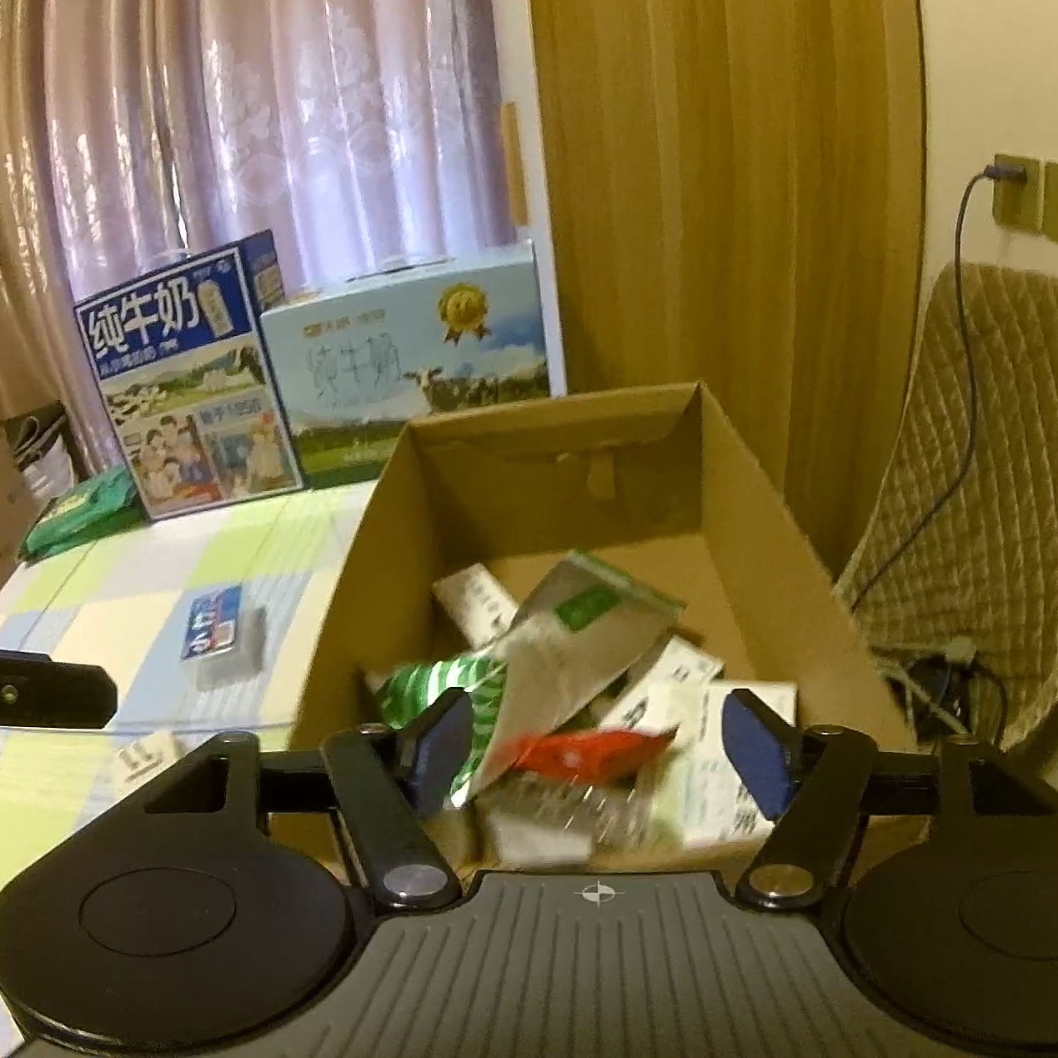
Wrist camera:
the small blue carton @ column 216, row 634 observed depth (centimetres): 40.0
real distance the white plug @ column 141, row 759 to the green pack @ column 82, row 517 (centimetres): 45.1
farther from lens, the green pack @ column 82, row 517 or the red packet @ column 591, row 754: green pack
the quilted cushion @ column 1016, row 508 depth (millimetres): 553
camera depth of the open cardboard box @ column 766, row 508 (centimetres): 31.2
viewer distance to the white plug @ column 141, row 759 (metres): 0.307
